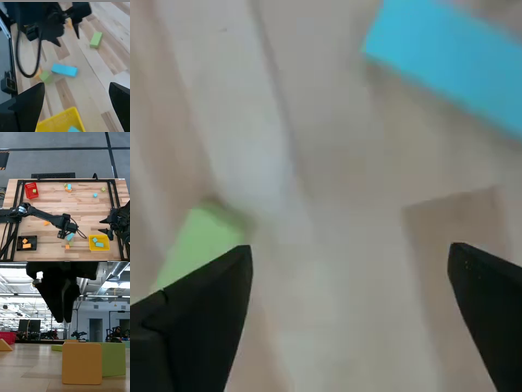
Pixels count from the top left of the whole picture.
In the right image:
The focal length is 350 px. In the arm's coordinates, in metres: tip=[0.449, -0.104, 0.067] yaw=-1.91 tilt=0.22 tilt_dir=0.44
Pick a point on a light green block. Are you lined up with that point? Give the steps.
Light green block: at (193, 245)
Going straight down, the gripper lands at: (359, 212)
Error right in the image ≈ -0.084 m
Error up in the image ≈ -0.018 m
Image right, in the arm's axes = (cos(yaw), sin(yaw)) = (cos(-1.91), sin(-1.91)) = (-0.333, -0.943)
Image up, in the arm's axes = (-sin(yaw), cos(yaw)) = (0.943, -0.333)
Move = error right × image right + error up × image up = -0.084 × (-0.333, -0.943) + (-0.018) × (0.943, -0.333) = (0.011, 0.085) m
New position = tip + move = (0.449, -0.104) + (0.011, 0.085) = (0.460, -0.019) m
Distance to move = √(0.011² + 0.085²) = 0.086 m
Lined up (within 0.02 m)? 0.086 ≥ 0.02, so no
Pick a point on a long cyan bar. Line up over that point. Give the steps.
Long cyan bar: at (478, 71)
Going straight down, the gripper lands at: (359, 212)
Error right in the image ≈ 0.047 m
Error up in the image ≈ 0.063 m
Image right, in the arm's axes = (cos(yaw), sin(yaw)) = (cos(-1.91), sin(-1.91)) = (-0.333, -0.943)
Image up, in the arm's axes = (-sin(yaw), cos(yaw)) = (0.943, -0.333)
Move = error right × image right + error up × image up = 0.047 × (-0.333, -0.943) + 0.063 × (0.943, -0.333) = (0.044, -0.065) m
New position = tip + move = (0.449, -0.104) + (0.044, -0.065) = (0.493, -0.169) m
Distance to move = √(0.044² + (-0.065)²) = 0.078 m
Lined up before the move (within 0.02 m)? 0.078 ≥ 0.02, so no
